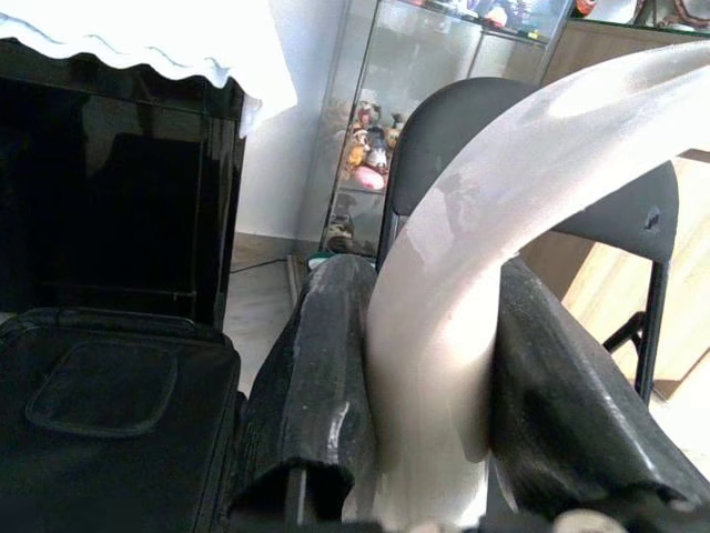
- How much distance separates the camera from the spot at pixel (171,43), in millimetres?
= 511
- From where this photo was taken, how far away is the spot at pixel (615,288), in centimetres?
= 100.9
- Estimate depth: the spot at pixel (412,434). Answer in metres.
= 0.066
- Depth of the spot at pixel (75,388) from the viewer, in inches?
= 26.2
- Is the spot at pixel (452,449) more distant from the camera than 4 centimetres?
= yes
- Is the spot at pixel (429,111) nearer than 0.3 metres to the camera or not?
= no
